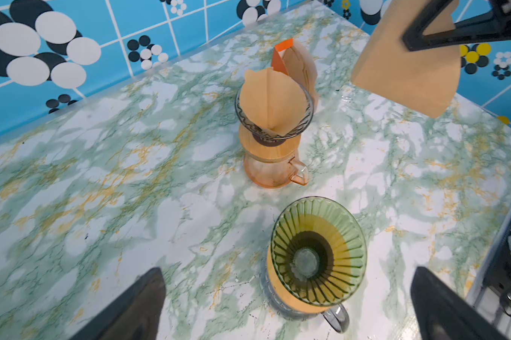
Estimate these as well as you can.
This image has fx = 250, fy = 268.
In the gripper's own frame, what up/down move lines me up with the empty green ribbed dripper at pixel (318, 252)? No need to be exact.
Down 17 cm.
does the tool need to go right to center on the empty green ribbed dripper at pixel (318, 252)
Yes.
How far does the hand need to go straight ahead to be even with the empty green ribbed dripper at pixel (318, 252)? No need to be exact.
16 cm.
